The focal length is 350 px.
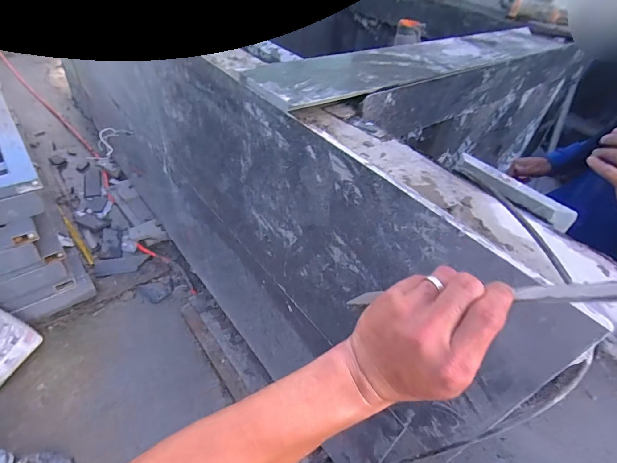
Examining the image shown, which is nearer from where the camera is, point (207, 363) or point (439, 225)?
point (439, 225)

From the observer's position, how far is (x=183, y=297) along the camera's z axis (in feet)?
5.410

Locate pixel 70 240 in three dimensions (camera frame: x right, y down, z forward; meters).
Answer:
(-1.154, 0.044, 1.696)

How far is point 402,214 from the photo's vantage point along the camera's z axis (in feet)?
1.673

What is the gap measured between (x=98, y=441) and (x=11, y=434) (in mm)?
282

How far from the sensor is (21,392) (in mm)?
1294

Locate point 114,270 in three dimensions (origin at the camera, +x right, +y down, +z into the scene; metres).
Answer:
(-0.944, 0.188, 1.707)

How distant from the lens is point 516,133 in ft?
5.134

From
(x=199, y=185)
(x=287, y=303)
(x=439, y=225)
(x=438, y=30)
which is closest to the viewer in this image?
(x=439, y=225)

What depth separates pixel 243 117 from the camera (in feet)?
2.475

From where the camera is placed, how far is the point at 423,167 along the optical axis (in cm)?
62.4

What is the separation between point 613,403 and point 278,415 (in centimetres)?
39.3

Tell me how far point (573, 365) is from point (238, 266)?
939 mm

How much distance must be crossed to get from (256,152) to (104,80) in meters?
1.267

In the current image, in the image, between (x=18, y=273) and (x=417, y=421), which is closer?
(x=417, y=421)

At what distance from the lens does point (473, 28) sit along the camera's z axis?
1.571 meters

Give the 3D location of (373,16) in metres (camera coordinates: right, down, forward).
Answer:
(0.357, -1.177, 1.917)

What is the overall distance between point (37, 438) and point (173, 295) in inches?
26.95

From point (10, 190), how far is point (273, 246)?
1.048 meters

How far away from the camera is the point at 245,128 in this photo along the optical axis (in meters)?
0.768

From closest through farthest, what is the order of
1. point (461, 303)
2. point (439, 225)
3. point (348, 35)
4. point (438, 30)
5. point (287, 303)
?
1. point (461, 303)
2. point (439, 225)
3. point (287, 303)
4. point (438, 30)
5. point (348, 35)

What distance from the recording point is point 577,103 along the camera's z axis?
81.30 inches

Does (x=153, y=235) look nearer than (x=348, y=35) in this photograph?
Yes
